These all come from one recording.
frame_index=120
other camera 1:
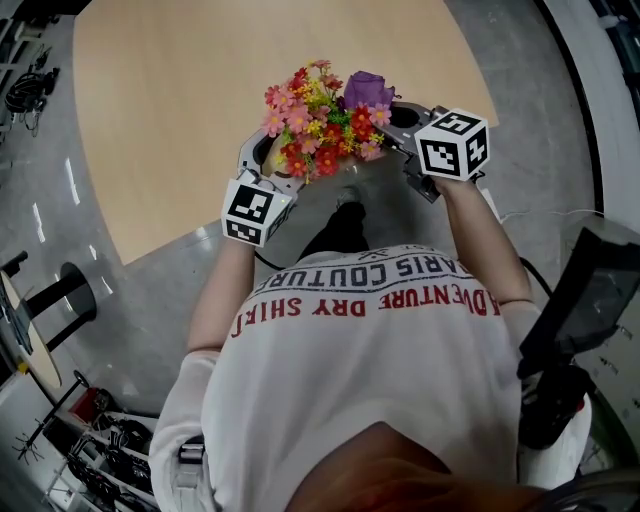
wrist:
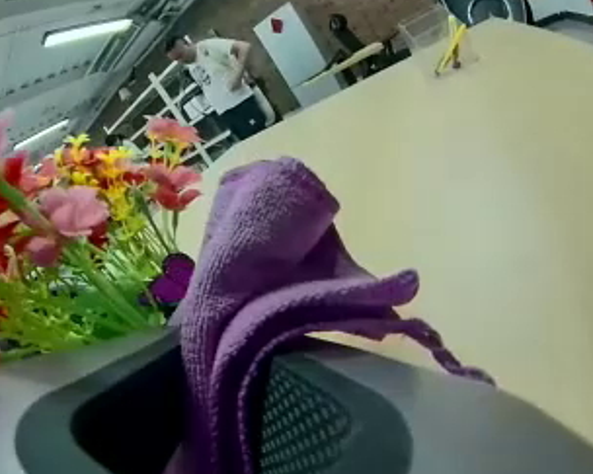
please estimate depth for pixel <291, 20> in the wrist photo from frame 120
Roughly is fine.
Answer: 2.7 meters
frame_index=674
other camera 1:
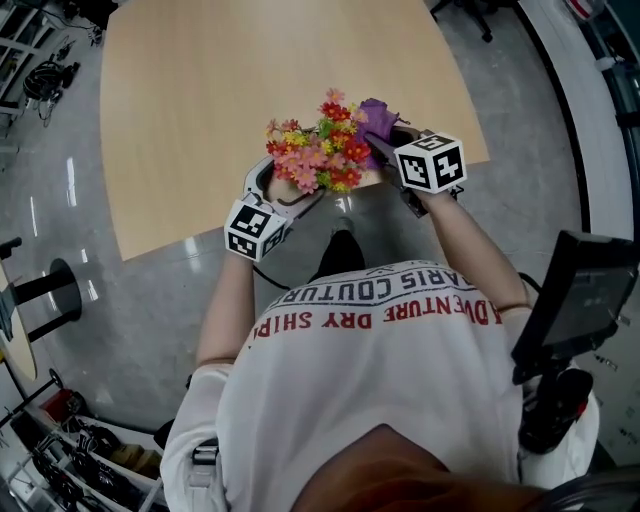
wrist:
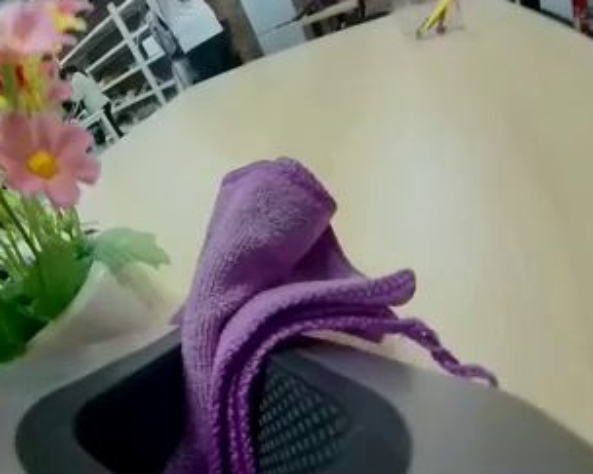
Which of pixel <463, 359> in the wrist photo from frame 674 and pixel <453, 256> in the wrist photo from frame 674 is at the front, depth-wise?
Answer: Pixel <463, 359> in the wrist photo from frame 674
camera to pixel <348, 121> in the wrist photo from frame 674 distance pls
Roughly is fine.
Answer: 0.3 meters
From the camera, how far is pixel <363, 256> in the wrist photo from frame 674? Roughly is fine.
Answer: 0.2 meters
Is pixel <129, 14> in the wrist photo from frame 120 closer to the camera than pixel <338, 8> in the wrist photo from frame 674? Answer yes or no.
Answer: No
